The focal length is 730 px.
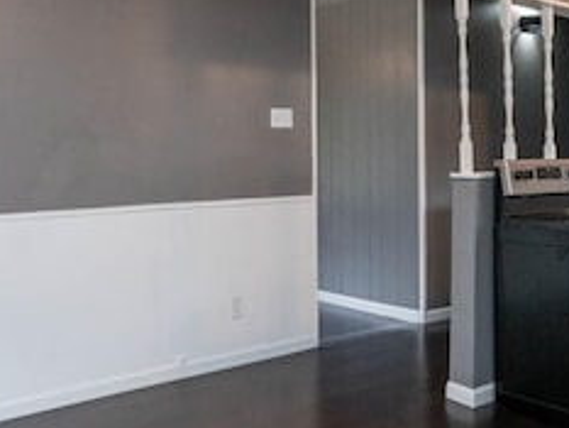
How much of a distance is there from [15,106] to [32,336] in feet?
3.53

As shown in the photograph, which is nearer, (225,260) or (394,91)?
(225,260)

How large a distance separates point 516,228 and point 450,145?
7.15 ft

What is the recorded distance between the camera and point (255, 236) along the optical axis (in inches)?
168

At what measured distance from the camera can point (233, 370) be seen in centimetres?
408

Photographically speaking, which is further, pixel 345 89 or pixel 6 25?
pixel 345 89

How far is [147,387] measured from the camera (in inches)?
146

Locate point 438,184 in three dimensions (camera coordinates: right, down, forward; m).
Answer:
(1.09, -0.21, 5.60)

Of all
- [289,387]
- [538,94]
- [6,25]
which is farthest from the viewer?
[538,94]

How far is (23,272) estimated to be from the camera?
3.24 m

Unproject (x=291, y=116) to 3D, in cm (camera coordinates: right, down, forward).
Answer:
(2, -59, 445)

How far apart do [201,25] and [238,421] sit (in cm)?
209

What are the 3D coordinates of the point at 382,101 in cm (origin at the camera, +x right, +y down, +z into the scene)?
(70, -84, 567)

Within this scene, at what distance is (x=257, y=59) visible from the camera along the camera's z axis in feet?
13.9

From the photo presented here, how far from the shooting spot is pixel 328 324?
533 centimetres

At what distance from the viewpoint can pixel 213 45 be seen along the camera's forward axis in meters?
4.01

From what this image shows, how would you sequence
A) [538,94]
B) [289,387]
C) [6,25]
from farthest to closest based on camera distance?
[538,94] > [289,387] > [6,25]

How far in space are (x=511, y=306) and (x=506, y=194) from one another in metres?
0.53

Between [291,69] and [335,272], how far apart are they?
7.24ft

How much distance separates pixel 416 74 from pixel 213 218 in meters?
2.17

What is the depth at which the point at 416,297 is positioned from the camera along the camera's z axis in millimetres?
5514

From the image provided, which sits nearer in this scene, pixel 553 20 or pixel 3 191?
pixel 3 191

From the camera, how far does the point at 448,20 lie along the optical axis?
5608 millimetres
